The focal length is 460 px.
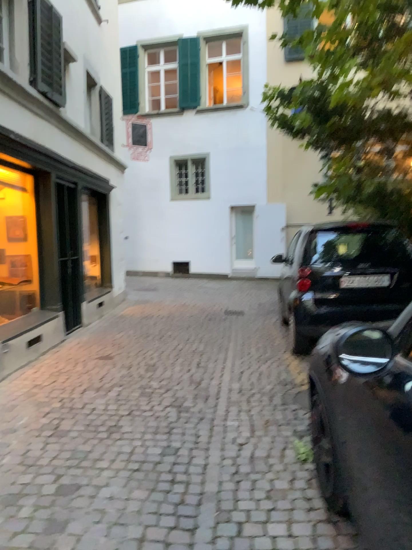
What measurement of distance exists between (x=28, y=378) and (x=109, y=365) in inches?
31.9

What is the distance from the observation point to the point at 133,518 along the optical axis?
2.21 meters

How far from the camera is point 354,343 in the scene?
1.43 metres

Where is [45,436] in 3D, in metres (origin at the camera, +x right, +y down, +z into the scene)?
(-1.08, 1.12, 3.07)

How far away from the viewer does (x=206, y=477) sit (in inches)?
101

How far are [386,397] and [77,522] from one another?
1.62 meters

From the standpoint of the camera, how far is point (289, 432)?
10.2 ft

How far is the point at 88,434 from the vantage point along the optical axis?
3.10 meters

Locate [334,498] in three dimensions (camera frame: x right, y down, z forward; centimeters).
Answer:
(65, 115, 229)

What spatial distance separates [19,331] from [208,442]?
2.64 meters

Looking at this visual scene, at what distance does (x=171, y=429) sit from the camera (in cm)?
317

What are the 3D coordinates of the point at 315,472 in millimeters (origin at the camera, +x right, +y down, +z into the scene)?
(611, 1127, 2529)

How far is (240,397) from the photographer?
380 centimetres

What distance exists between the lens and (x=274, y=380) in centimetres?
421

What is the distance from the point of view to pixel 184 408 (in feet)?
11.7

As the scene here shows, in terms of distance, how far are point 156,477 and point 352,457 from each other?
119 centimetres
